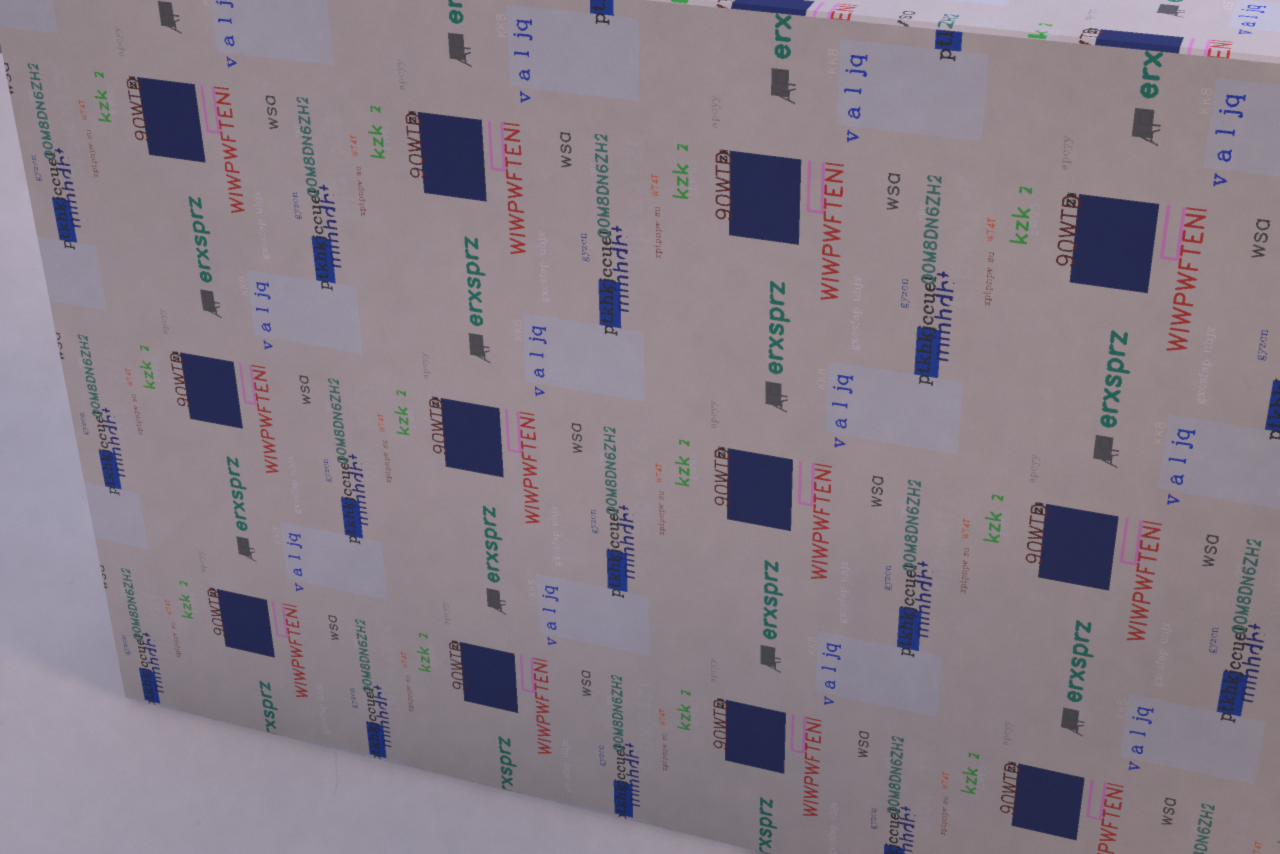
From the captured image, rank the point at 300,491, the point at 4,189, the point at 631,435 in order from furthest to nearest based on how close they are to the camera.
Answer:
the point at 4,189 > the point at 300,491 > the point at 631,435

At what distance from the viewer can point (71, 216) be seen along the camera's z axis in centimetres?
39.0

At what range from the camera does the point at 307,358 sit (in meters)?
0.39

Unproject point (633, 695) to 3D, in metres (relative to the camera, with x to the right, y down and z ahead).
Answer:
(-0.001, 0.056, 0.399)

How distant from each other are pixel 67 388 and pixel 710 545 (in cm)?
14.7

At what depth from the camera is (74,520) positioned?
526mm

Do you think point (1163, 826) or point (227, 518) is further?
point (227, 518)

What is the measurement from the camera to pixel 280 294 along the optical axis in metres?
0.38

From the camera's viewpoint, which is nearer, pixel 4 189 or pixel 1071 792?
pixel 1071 792

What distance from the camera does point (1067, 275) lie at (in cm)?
31.9

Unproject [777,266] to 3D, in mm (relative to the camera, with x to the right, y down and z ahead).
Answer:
(24, -28, 338)

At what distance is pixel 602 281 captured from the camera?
0.35 meters

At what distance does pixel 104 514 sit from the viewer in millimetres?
428

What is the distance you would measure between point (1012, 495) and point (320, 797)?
6.90 inches

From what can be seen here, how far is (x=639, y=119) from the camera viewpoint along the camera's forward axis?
13.12 inches

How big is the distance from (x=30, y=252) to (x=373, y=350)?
34.4 cm

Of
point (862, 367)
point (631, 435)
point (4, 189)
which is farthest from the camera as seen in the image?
point (4, 189)

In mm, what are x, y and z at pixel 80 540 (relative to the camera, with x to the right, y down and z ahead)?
(-151, 31, 517)

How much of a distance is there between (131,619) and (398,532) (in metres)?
0.08

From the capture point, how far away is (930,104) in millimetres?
313

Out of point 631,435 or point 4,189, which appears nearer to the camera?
point 631,435

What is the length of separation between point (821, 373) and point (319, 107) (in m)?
0.10

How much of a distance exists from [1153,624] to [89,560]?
28.9 cm
